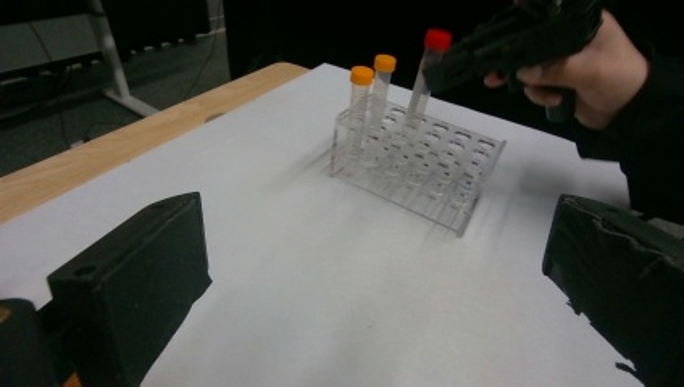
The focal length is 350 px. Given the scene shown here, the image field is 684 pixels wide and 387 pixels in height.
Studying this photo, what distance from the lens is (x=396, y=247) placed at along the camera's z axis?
321 millimetres

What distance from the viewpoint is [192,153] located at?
1.298 ft

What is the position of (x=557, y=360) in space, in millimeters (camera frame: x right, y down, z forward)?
(157, 121, 253)

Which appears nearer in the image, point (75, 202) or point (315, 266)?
point (315, 266)

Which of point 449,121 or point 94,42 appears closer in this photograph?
point 449,121

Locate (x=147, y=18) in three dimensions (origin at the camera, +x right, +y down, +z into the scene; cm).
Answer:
(-115.6, -104.5, 206.5)

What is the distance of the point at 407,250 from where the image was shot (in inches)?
12.56

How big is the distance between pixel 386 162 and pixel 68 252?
0.931 ft

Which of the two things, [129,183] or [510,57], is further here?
[129,183]

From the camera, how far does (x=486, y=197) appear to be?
39.3 cm

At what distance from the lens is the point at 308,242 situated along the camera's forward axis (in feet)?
1.031

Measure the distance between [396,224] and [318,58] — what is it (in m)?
1.196

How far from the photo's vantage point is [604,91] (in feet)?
0.985

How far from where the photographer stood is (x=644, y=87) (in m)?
0.294

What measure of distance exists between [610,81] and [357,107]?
0.218m

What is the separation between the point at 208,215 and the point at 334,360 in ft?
0.577

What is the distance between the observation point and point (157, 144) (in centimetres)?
43.6

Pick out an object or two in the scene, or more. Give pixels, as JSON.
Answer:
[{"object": "clear rack", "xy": [420, 165]}]
